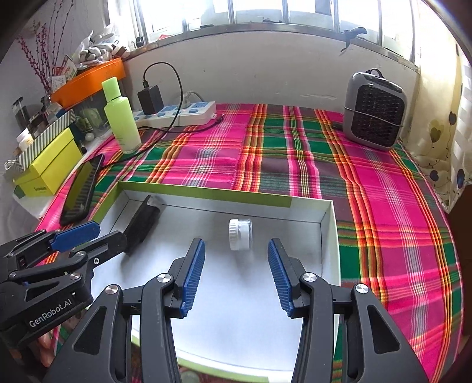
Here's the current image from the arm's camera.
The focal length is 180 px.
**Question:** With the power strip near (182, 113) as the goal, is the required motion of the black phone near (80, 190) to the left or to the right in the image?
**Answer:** right

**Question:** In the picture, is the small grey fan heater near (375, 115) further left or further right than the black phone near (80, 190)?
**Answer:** right

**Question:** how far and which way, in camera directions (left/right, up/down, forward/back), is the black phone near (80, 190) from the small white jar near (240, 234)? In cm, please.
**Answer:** left: 27.5; up: 4.3; forward: 9.1

